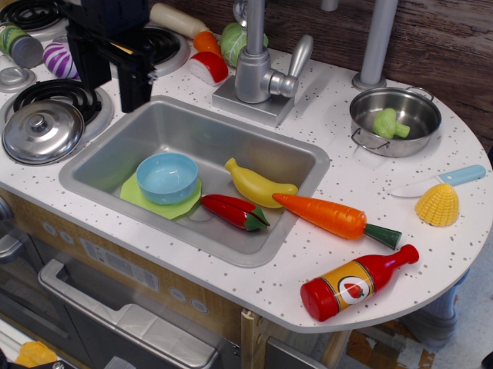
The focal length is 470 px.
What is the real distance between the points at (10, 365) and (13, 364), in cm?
0.2
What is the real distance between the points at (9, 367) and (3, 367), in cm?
0.4
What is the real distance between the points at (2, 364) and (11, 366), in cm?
0.5
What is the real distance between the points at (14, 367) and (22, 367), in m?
0.005
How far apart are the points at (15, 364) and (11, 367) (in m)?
0.002
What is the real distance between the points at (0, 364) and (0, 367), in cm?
0.2
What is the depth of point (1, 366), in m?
0.260
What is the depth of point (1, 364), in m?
0.261
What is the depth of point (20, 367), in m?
0.259
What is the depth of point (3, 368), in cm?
25.9
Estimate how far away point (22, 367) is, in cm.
26.0
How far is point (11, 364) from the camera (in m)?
0.261
